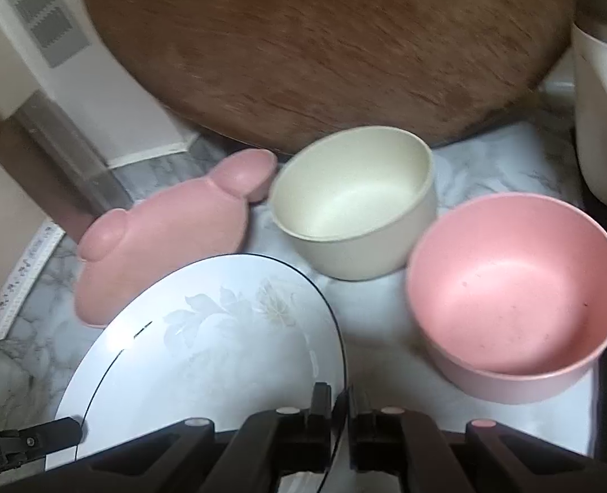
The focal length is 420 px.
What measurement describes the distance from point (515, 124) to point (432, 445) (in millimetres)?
340

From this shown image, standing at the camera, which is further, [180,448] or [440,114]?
[440,114]

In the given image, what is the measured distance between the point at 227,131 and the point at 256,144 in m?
0.03

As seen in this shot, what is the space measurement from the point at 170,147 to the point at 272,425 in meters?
0.39

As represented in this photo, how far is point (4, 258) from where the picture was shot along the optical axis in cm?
36.4

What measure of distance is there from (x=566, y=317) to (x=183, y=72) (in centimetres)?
33.6

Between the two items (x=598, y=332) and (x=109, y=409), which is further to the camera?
(x=109, y=409)

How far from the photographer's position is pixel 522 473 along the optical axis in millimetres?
58

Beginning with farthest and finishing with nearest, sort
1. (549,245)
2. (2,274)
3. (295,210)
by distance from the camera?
(2,274) > (295,210) > (549,245)

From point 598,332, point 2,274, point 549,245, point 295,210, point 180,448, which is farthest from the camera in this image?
point 2,274

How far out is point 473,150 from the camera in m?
0.33

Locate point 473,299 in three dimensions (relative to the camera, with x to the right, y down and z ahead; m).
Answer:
(0.101, 0.030, 0.236)

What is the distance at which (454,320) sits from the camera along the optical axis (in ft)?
0.76

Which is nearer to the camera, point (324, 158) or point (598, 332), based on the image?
point (598, 332)

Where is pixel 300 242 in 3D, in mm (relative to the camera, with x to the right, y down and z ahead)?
(-2, -3, 257)

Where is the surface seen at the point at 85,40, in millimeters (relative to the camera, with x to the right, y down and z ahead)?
(-212, -202, 331)

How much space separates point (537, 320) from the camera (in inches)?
8.40

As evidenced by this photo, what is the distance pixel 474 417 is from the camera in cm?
20.0

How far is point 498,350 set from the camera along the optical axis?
212mm

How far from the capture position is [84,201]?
17.24 inches

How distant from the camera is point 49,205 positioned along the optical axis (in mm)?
400

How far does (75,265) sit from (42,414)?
0.17 metres

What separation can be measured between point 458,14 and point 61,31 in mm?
356
